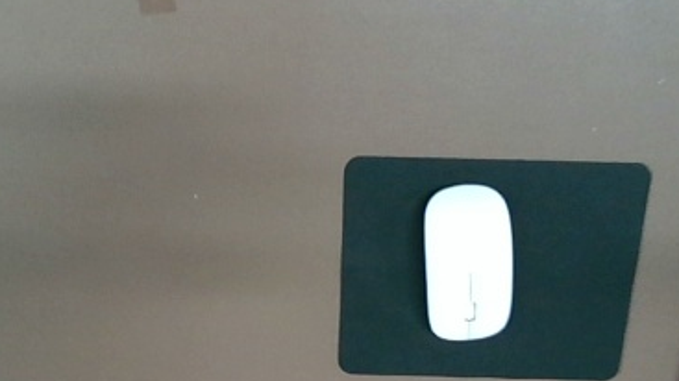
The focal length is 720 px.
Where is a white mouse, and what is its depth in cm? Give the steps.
Pixel: (469, 224)
Opposite edges: (468, 185), (468, 339)
Span in the image = 339 - 185 = 154 px
Physical span ~ 10.9 cm
Distance from the camera = focal length * physical span / span in the image = 720 * 10.9 / 154 = 51.0 cm
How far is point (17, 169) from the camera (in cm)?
49.1
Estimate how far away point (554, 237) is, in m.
0.496
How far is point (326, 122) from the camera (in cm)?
47.6
